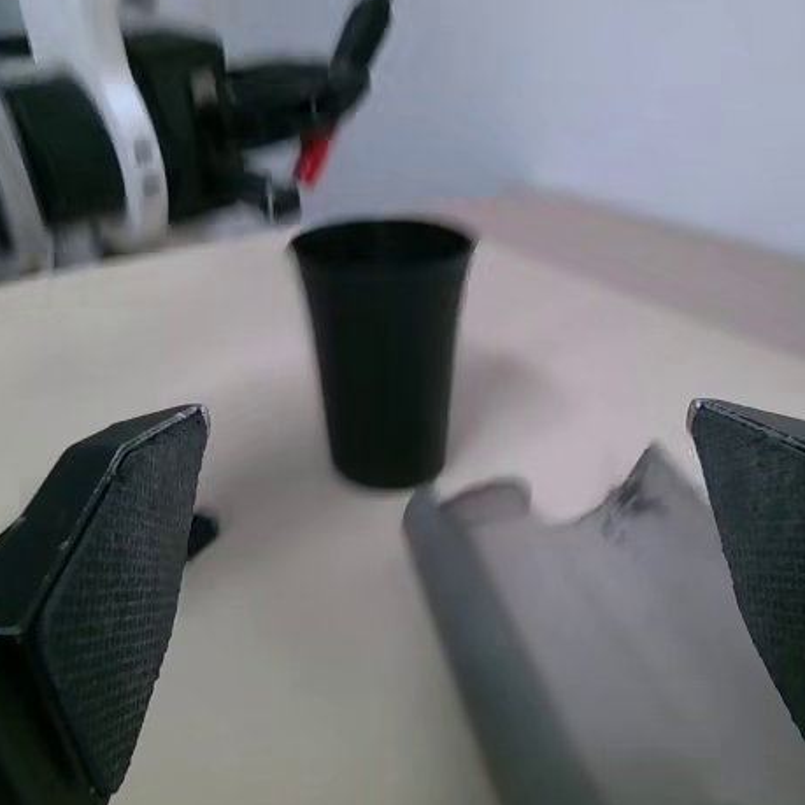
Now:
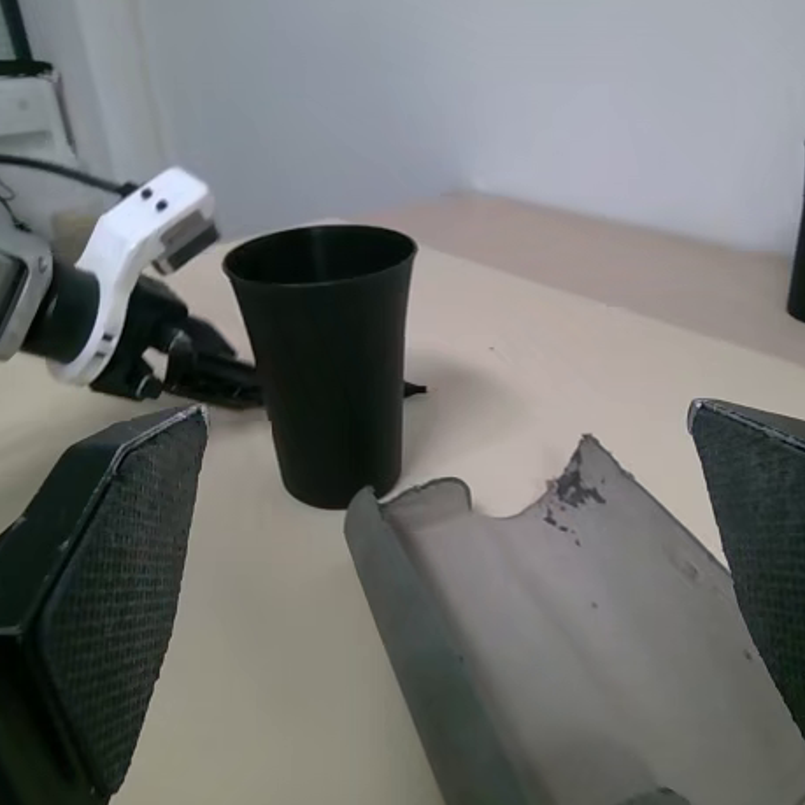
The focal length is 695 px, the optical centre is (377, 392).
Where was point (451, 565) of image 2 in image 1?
[507, 567]
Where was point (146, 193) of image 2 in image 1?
moved
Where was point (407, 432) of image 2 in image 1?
[465, 429]
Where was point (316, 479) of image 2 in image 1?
[374, 471]
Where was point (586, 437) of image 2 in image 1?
[651, 447]
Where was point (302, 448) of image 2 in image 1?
[363, 439]
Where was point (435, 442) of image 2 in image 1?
[493, 441]
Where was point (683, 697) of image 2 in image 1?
[742, 720]
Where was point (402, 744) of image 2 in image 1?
[453, 743]
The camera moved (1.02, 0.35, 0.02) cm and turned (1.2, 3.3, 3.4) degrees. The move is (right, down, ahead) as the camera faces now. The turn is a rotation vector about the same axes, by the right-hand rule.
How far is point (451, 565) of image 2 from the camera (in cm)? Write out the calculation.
Same point in image 1: (507, 567)
Lens distortion: small
Without the rotation = (507, 567) rotated by (-1.2, -3.3, -3.4) degrees = (477, 574)
Parallax in x = 477 - 451 = 26 px
Pixels from centre = 477 - 377 = 100 px
Depth = (focal length * move right - pixels from centre * move ahead) / parallax = (695 * 1.02 - 100 * 0.02) / 26 = (708.9 - 2) / 26 = 706.9 / 26 = 27.2 cm
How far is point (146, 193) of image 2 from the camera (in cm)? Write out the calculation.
Same point in image 1: it moved, so can't triangulate
Estimated depth ~ 34.0 cm
